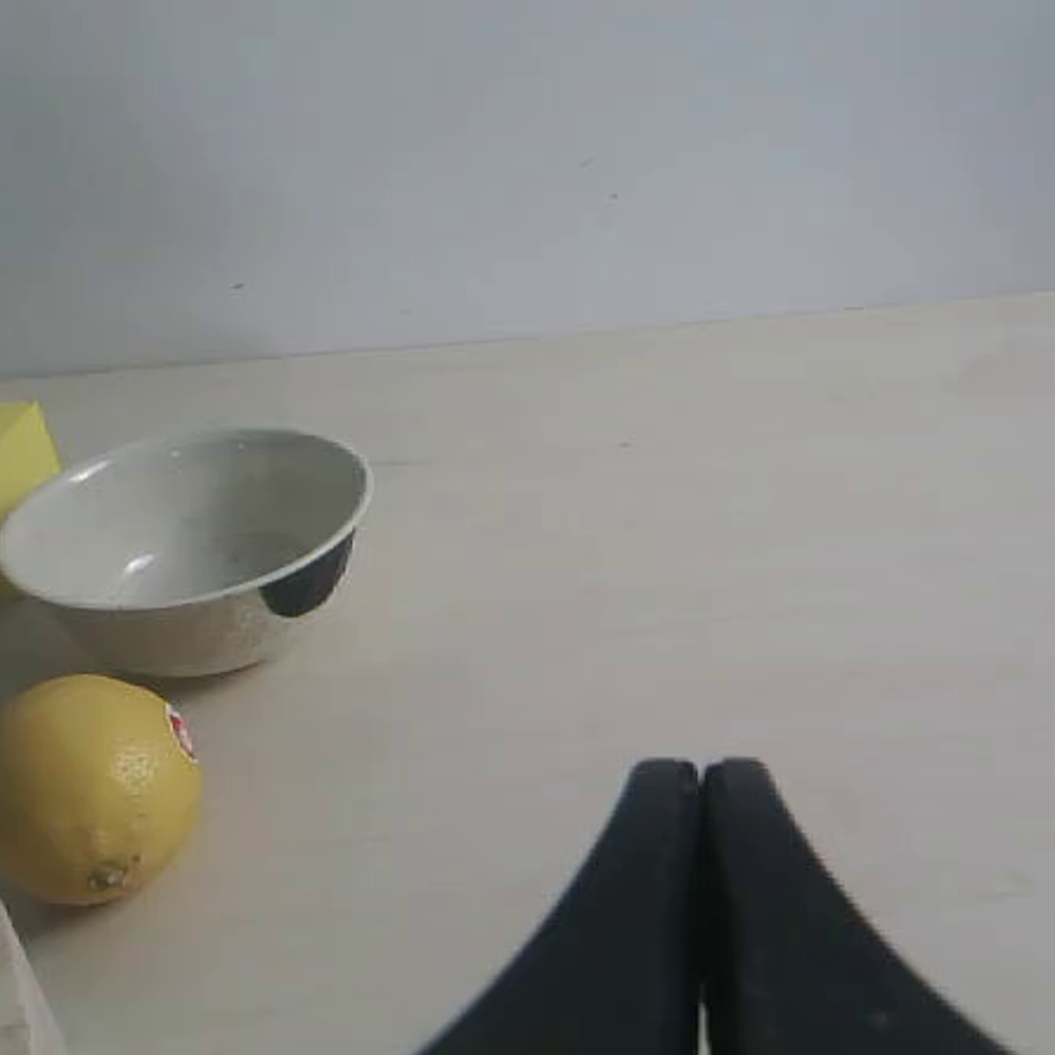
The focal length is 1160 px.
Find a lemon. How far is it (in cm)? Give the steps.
Location: (79, 788)
Edges: (45, 681), (122, 897)
Size in the image = √((122 − 45)² + (897 − 681)²) = 229 px
True size ≈ 6.4 cm
Distance from the camera = focal length × true size / size in the image = 1160 × 6.4 / 229 = 32.4 cm
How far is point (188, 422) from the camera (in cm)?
60.1
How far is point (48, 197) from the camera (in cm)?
60.3
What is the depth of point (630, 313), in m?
0.695
